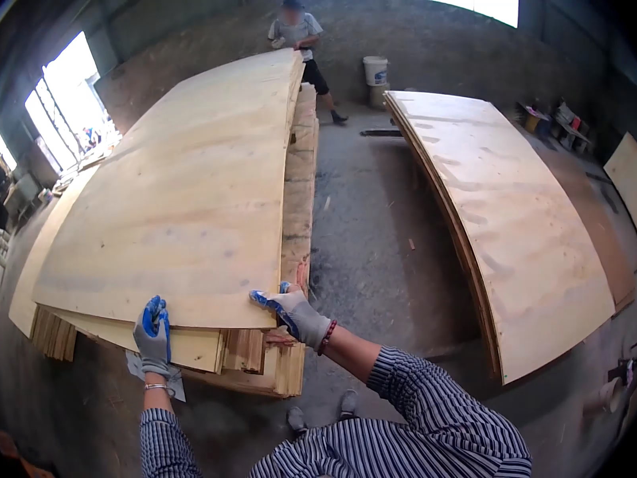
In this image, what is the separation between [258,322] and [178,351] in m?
0.189

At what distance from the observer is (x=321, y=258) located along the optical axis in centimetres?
166.1

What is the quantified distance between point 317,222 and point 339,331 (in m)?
1.478

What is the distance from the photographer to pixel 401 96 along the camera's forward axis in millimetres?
1930

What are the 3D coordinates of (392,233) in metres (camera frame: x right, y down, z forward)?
(0.532, -0.037, 1.711)

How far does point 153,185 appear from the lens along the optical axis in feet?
2.292

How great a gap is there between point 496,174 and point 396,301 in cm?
109.1

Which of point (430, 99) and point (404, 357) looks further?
point (430, 99)

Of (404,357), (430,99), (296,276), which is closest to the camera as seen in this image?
(404,357)

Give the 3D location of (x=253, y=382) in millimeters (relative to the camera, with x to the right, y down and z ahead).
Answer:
(-206, 464, 674)

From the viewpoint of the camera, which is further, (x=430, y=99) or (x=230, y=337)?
(x=430, y=99)

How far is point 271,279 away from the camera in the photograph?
45.7 cm

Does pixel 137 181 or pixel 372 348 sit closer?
pixel 372 348

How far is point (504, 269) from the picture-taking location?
38.24 inches

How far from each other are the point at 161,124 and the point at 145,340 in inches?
46.77

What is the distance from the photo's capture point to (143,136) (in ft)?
3.304

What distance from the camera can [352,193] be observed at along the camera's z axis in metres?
2.002

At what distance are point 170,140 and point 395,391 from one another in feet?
3.857

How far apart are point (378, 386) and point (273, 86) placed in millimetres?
1288

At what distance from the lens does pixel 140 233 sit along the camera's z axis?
1.911ft

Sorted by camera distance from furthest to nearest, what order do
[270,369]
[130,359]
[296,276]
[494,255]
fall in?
[494,255] > [296,276] > [270,369] > [130,359]

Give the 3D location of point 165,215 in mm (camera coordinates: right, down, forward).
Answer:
(-440, -66, 603)

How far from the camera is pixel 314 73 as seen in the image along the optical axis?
221.9 cm
